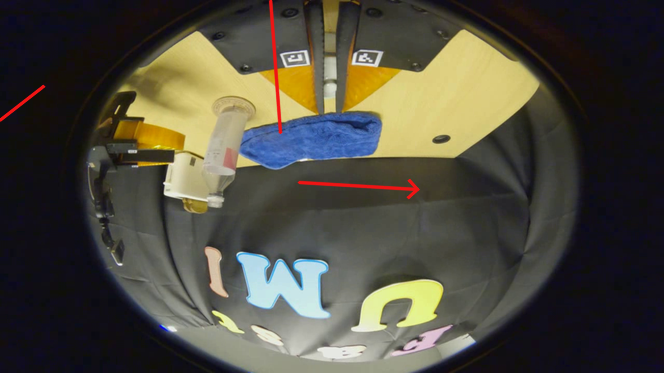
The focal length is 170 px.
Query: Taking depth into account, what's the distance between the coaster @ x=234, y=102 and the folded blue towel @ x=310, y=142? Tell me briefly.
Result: Around 21.0 cm.
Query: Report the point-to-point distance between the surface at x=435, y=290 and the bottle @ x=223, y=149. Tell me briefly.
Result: It's about 76.3 cm.
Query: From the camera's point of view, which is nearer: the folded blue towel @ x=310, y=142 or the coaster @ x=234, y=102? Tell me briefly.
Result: The coaster sits closer.
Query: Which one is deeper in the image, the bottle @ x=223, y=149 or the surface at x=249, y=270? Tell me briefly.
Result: The more distant is the surface at x=249, y=270.
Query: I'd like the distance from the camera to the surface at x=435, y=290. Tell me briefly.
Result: The camera is 37.7 cm from the surface at x=435, y=290.
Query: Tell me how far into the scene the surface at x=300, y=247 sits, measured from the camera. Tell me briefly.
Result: Somewhere near 53.0 cm.
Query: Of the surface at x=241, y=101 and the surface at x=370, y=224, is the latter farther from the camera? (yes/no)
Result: Yes.
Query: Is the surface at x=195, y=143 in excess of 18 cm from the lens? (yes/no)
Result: Yes.
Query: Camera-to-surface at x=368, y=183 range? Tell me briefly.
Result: I'd estimate 55.1 cm.
